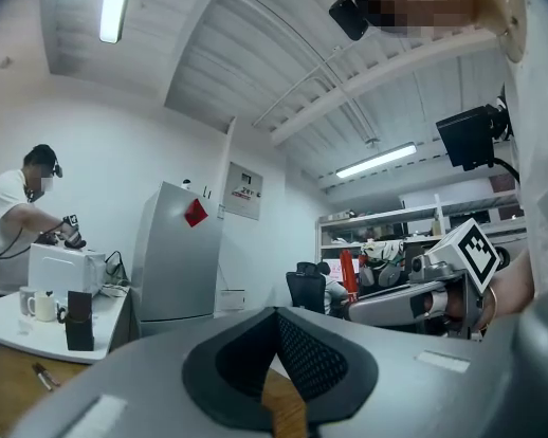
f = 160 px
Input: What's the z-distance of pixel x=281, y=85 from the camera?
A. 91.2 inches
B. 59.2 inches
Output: B
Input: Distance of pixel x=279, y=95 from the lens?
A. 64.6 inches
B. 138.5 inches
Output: A
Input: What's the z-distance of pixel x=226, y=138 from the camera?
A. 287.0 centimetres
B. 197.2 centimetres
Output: B
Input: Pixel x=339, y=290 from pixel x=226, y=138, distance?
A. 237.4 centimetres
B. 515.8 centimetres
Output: A
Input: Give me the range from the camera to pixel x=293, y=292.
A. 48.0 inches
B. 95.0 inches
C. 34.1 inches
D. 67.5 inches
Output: D
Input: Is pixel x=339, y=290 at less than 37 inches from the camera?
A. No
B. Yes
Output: A
